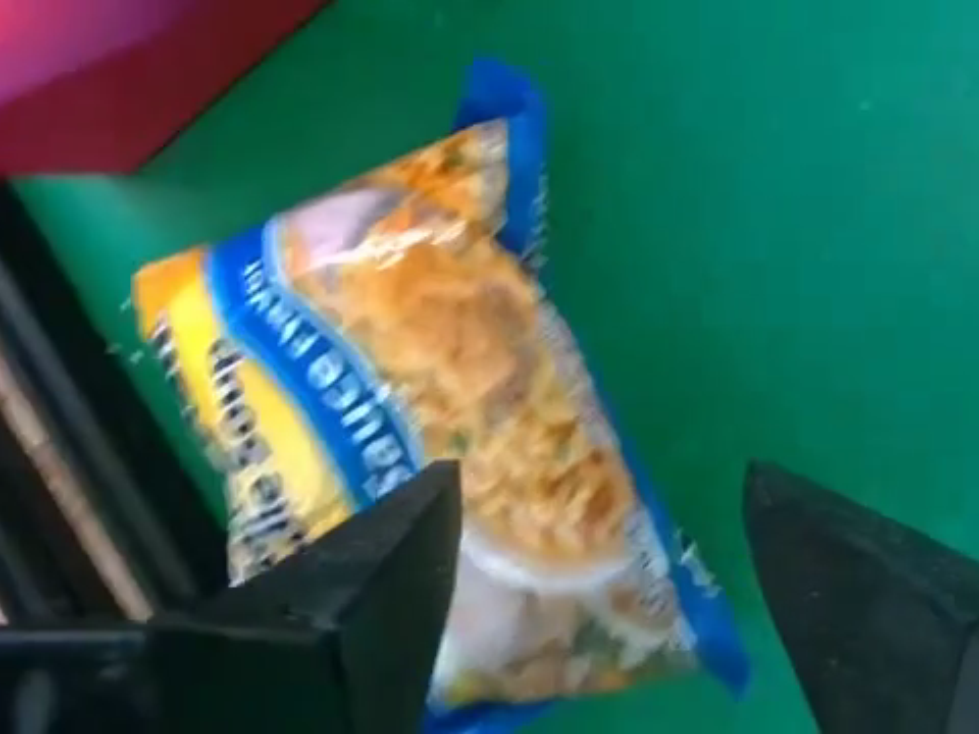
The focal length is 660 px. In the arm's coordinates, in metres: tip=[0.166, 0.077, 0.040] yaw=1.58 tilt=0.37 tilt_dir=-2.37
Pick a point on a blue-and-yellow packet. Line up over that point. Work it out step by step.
Blue-and-yellow packet: at (421, 416)
Where the gripper would land: (618, 469)
Gap right in the image ~ -0.038 m
Gap up in the image ~ 0.009 m
Image right, in the arm's axes = (cos(yaw), sin(yaw)) = (cos(1.58), sin(1.58)) = (-0.009, 1.000)
Image up, in the arm's axes = (-sin(yaw), cos(yaw)) = (-1.000, -0.009)
Move = gap right * image right + gap up * image up = -0.038 * (-0.009, 1.000) + 0.009 * (-1.000, -0.009) = (-0.009, -0.038) m
Goal = tip + move = (0.166, 0.077) + (-0.009, -0.038) = (0.157, 0.039) m
Distance to move = sqrt((-0.009)**2 + (-0.038)**2) = 0.039 m
Lined up before the move (within 0.02 m)? 0.039 >= 0.02, so no
